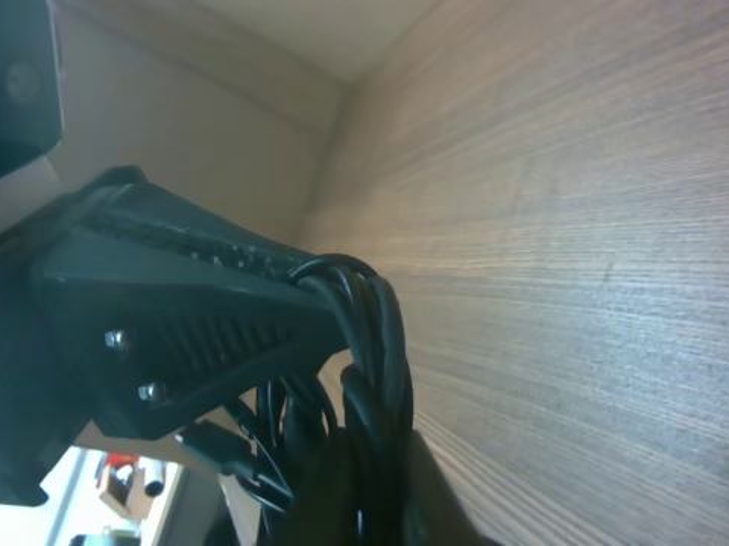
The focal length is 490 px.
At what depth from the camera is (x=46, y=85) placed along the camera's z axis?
0.123m

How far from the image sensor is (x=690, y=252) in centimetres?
24.2

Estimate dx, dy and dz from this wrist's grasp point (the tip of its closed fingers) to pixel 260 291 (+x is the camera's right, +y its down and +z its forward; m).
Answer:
(-0.029, -0.030, 0.032)

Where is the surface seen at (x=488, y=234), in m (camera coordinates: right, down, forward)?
(0.102, -0.032, 0.402)

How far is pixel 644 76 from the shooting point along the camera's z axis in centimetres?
30.4

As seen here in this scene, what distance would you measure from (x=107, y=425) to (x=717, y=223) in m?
0.272

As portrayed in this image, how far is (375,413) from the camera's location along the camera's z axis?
9.1 cm

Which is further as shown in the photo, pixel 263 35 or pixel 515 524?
pixel 263 35

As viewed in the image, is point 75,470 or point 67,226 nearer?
point 67,226

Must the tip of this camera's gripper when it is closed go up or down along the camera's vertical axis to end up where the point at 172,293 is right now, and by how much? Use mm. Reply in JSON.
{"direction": "up", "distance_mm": 30}

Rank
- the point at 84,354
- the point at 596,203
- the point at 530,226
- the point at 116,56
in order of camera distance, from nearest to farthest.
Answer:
the point at 84,354
the point at 596,203
the point at 530,226
the point at 116,56

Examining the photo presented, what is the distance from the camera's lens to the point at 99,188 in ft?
0.507

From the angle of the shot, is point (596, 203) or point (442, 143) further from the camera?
point (442, 143)

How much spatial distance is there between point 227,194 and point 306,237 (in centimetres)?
16.4

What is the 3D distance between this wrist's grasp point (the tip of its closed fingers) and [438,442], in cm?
29.9

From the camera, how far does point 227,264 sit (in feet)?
0.453

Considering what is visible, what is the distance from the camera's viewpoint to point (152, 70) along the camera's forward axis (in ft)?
2.791

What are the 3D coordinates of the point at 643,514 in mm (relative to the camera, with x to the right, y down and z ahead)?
(129, 112, 222)

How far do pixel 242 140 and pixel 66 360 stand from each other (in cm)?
83.3

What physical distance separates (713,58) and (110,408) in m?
0.333

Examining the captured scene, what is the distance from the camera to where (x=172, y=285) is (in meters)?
0.123

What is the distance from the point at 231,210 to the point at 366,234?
0.365m

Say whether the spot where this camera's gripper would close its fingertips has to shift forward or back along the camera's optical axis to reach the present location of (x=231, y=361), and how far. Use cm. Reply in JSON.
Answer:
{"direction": "forward", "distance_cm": 4.4}

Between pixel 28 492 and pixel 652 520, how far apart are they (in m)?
0.243

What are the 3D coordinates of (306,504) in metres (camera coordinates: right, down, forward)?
(-0.007, 0.030, 0.064)

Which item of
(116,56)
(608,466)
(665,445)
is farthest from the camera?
(116,56)

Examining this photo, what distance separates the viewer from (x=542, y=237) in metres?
0.341
